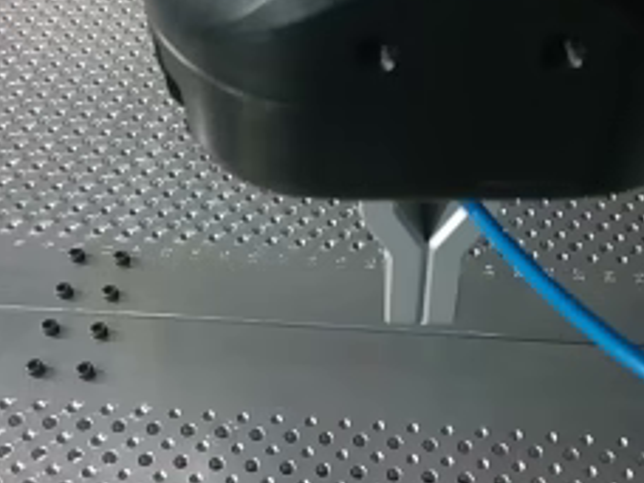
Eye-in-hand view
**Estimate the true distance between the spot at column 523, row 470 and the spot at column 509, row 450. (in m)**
0.014 m

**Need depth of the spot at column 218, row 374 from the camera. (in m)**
0.521 m

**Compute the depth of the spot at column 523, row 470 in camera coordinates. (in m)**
0.474 m

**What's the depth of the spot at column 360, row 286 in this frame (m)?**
0.564 m

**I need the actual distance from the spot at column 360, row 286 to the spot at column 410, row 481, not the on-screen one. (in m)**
0.142 m

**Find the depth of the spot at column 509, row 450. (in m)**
0.482 m

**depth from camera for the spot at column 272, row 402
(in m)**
0.507 m

